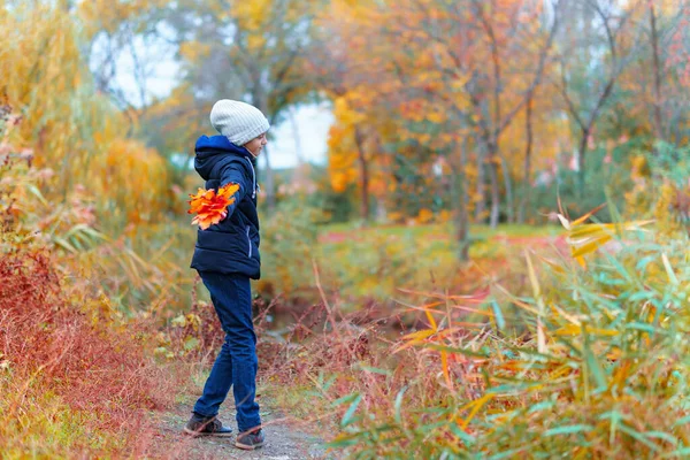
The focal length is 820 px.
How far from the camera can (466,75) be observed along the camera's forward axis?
1928 centimetres

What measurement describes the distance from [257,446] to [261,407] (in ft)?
3.56

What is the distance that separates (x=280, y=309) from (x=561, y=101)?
1207 centimetres

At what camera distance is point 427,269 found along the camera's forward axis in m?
14.7

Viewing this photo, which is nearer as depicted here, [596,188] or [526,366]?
[526,366]

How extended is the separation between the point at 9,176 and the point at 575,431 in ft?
16.1

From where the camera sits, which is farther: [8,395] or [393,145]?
[393,145]

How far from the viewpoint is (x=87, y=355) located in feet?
14.6

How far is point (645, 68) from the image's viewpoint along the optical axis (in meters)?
14.5

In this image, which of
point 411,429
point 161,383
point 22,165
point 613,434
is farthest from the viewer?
point 22,165

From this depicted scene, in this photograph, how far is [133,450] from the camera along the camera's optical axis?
339 cm

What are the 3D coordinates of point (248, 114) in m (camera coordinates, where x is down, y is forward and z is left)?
(-0.56, 4.02, 0.47)

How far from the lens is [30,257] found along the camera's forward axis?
200 inches

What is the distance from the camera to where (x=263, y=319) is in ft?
19.7

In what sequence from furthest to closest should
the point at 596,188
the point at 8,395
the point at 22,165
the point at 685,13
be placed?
the point at 596,188 > the point at 685,13 > the point at 22,165 > the point at 8,395

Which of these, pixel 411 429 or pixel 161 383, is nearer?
pixel 411 429

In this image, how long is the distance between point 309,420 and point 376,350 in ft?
3.72

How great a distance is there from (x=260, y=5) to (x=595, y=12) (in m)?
12.4

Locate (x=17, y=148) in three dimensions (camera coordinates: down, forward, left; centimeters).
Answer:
(-67, 684, 271)

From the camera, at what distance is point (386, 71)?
23.3m

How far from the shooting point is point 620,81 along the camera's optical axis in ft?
56.4

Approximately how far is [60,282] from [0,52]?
129 inches

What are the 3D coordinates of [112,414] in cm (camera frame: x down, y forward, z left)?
(87, 389, 110)
